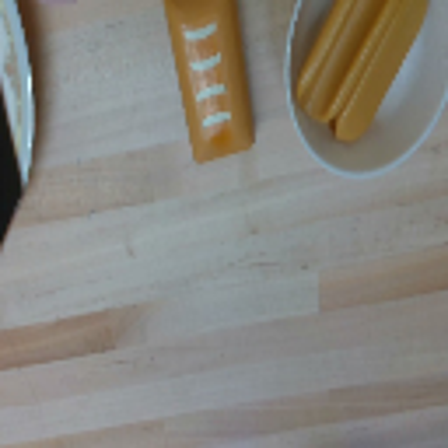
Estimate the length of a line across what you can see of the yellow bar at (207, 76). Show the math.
Physical size ≈ 4.6 cm
Edges: (180, 81), (246, 70)
Size in the image = sqrt((246 - 180)^2 + (81 - 70)^2) = 67 px
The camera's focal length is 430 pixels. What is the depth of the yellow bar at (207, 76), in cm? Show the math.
Distance from the camera = focal length * physical size / size in the image = 430 * 4.6 / 67 = 29.5 cm
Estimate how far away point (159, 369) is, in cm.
39.4
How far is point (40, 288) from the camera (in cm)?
36.6
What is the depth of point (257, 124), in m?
0.32
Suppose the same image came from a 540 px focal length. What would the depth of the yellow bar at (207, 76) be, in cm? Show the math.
Distance from the camera = focal length * physical size / size in the image = 540 * 4.6 / 67 = 37.1 cm
